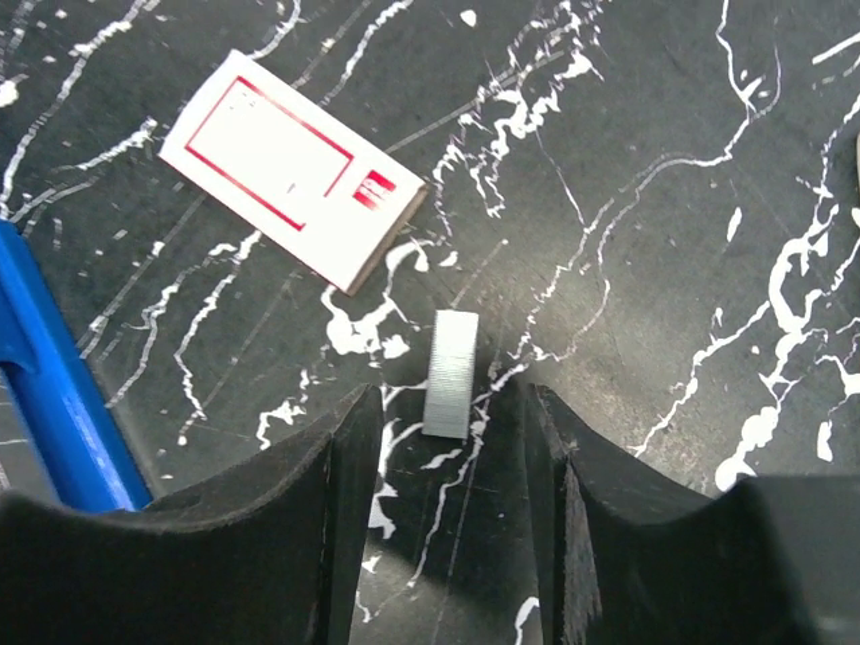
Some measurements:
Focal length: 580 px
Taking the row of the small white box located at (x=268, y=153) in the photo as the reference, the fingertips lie below it.
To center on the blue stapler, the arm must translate left.
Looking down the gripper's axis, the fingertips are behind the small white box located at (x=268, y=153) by 6.3 cm.
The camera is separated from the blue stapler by 15.5 cm.
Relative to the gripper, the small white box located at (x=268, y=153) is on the left.
